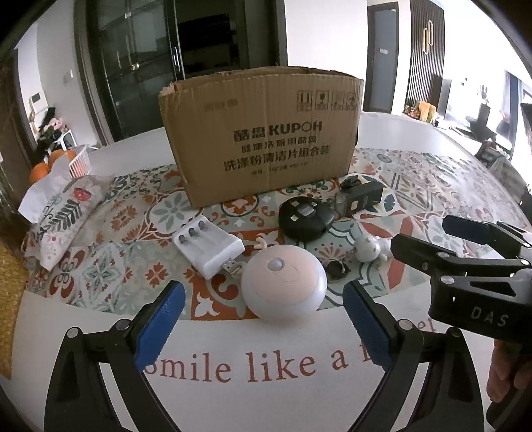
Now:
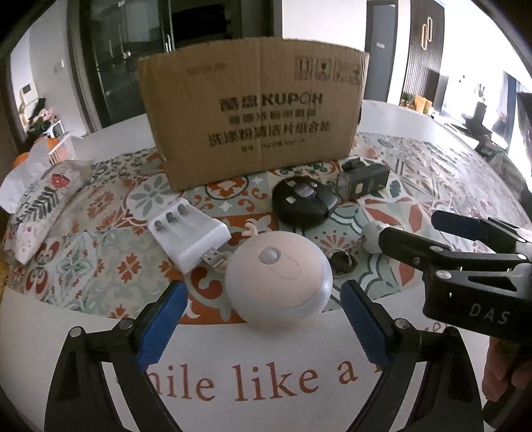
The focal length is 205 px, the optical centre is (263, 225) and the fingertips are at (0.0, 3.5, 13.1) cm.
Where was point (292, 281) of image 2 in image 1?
[293, 284]
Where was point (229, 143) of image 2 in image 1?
[242, 168]
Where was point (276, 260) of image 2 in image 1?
[281, 268]
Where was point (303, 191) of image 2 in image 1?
[304, 210]
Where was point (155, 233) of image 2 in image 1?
[179, 246]
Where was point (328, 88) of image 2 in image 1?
[326, 116]
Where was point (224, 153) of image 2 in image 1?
[237, 176]
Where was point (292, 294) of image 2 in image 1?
[293, 295]
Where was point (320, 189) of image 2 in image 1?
[319, 208]
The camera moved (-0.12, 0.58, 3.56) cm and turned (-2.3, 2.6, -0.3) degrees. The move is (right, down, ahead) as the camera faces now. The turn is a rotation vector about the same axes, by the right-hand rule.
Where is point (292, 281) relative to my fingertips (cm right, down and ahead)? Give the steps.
In image 1: (293, 284)
Lens distortion: small
With the camera's turn undone = (293, 284) rotated by (2.3, -2.6, 0.3) degrees = (283, 275)
Disparity in x = 283 - 292 = -9 px, too small to triangulate
Depth ≈ 11.6 cm
Right of the camera = (x - centre x) · depth / focal length = (292 - 263) · 11.6 / 205 = 1.6 cm
Down from the camera = (y - centre y) · depth / focal length = (281 - 225) · 11.6 / 205 = 3.2 cm
From the fingertips = (right, down, depth) - fingertips = (1.6, 3.2, 11.6) - (0.0, 3.5, 13.1) = (1.6, -0.3, -1.5) cm
Is that point where the fingertips would close? yes
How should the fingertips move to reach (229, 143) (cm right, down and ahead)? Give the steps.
In image 1: (242, 168)
Lens distortion: too large to triangulate
Depth ≈ 18.9 cm
Right of the camera ≈ -3.3 cm
Down from the camera ≈ -8.2 cm
From the fingertips = (right, down, depth) - fingertips = (-3.3, -8.2, 18.9) - (0.0, 3.5, 13.1) = (-3.3, -11.7, 5.8) cm
Is that point where the fingertips would close? no
